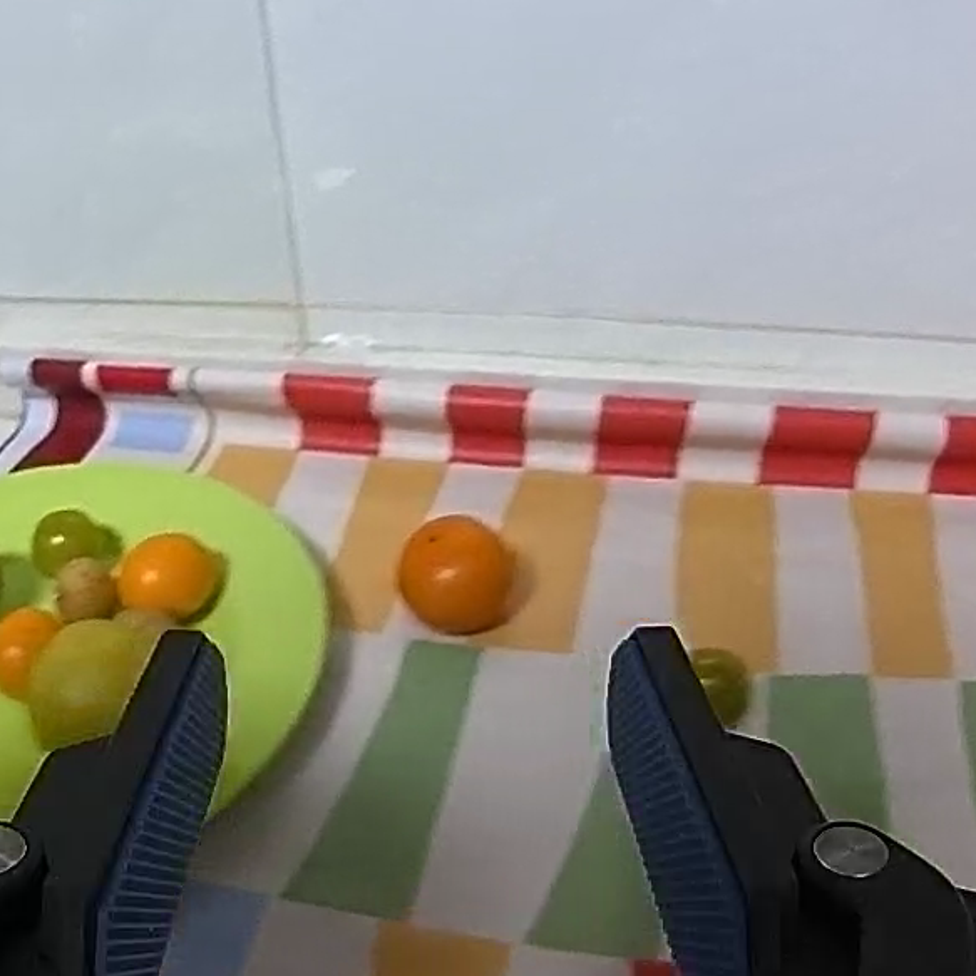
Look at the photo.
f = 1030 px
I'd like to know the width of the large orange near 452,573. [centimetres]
4.0 centimetres
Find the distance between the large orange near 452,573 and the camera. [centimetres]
34.7 centimetres
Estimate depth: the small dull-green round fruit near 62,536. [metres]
0.379 metres
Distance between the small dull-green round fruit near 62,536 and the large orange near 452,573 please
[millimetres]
152 millimetres
